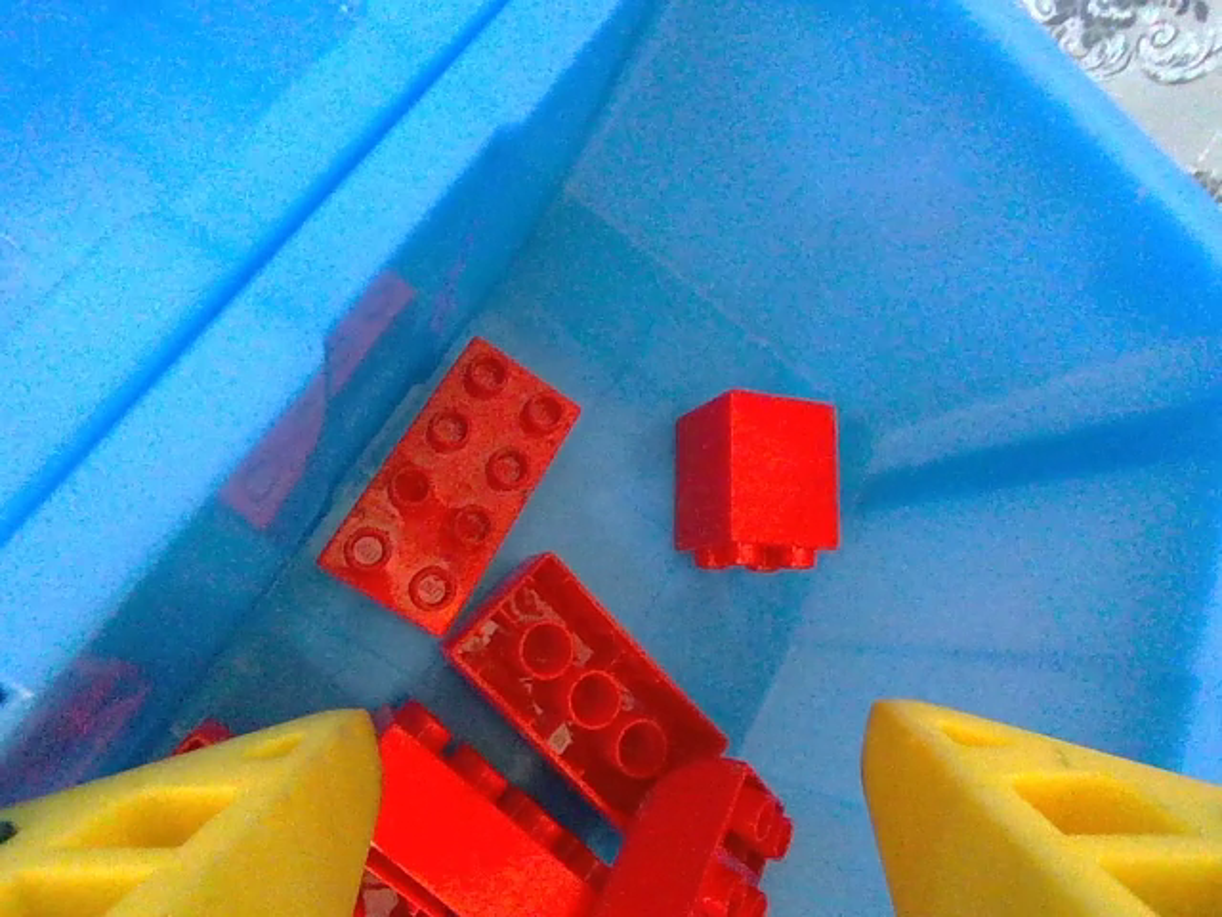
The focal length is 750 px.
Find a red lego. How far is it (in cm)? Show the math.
Pixel: (422, 533)
Edges: (378, 600), (530, 373)
Size in pixels = sqrt((530 - 378)**2 + (600 - 373)**2) = 273 px
Actual size ~ 6.3 cm
Distance from the camera = focal length * actual size / size in pixels = 750 * 6.3 / 273 = 17.3 cm
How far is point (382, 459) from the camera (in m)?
0.18
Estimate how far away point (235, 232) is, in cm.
7.6
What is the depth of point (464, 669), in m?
0.16
